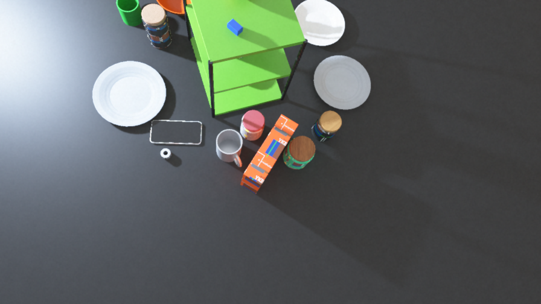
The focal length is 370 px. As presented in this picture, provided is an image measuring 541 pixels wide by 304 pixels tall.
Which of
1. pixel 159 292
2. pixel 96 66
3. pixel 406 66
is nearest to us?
pixel 159 292

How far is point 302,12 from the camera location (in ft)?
4.440

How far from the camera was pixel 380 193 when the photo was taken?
4.018ft

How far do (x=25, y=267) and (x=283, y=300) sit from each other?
0.744 meters

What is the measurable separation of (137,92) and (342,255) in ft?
2.778

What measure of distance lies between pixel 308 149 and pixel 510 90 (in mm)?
885

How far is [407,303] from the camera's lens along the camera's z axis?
114.4 centimetres

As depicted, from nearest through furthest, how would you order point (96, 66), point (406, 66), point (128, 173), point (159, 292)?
point (159, 292) < point (128, 173) < point (96, 66) < point (406, 66)

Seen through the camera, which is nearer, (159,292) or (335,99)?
(159,292)

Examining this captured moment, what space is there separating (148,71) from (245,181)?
50.2 cm

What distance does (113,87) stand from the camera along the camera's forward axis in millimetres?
1194

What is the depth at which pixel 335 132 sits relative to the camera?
1.160 m

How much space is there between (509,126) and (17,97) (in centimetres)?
169.8

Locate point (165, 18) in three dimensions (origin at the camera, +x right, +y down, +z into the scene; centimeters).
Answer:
(-32.7, -41.5, 113.4)

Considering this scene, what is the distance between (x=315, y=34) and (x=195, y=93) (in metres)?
0.493

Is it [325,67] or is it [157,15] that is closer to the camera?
[157,15]

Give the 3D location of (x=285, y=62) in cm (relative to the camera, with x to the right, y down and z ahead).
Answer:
(4.4, -26.7, 109.0)

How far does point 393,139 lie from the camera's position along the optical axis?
1.282 metres

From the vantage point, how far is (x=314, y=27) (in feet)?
4.439

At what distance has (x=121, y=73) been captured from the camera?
1.204 m

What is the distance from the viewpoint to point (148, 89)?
120.8cm

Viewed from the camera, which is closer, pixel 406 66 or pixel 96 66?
pixel 96 66

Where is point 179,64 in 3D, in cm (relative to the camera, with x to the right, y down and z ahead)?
(-31.0, -29.8, 124.9)
